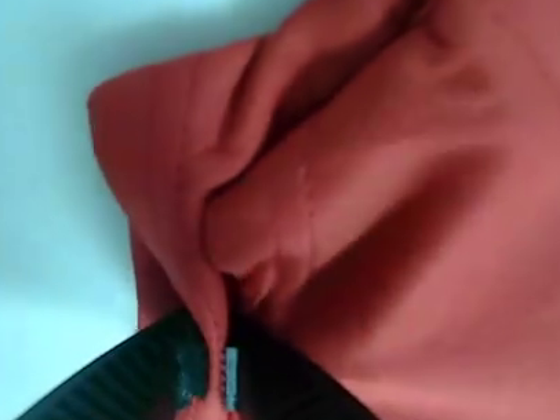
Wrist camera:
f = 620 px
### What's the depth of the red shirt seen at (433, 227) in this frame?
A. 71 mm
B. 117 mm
B. 117 mm

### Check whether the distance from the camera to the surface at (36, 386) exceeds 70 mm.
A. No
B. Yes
B. Yes

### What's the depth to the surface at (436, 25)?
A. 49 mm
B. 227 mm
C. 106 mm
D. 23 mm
C. 106 mm

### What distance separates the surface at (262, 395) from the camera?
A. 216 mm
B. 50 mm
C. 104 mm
C. 104 mm

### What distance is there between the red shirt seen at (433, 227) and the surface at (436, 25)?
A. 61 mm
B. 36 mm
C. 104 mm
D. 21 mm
B. 36 mm

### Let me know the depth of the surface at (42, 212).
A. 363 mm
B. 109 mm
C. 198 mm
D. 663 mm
B. 109 mm

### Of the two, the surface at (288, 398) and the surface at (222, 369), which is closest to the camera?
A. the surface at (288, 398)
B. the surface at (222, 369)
A. the surface at (288, 398)

